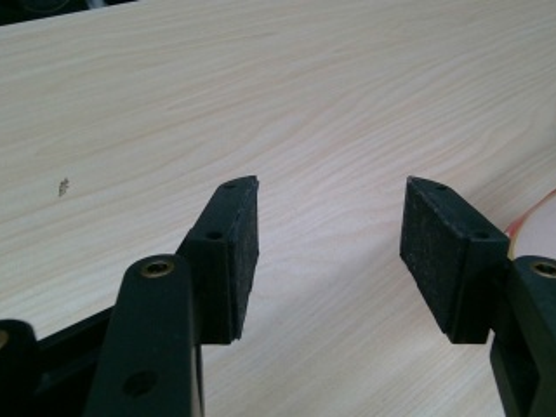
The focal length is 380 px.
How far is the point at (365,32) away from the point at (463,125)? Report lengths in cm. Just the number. 16
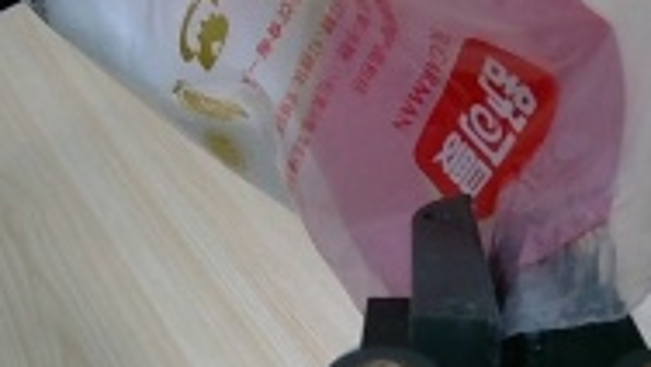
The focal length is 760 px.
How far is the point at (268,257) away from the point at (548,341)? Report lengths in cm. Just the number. 27
